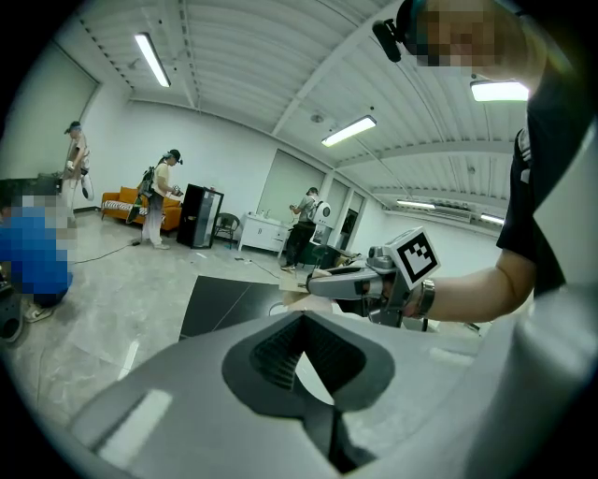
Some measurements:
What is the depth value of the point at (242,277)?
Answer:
About 187.9 centimeters
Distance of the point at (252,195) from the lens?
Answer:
About 310.6 centimeters
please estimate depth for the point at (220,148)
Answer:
About 250.7 centimeters
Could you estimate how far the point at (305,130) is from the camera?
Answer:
About 249.5 centimeters
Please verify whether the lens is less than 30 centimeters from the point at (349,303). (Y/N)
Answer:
Y
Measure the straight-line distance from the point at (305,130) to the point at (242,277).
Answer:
About 301.9 centimeters
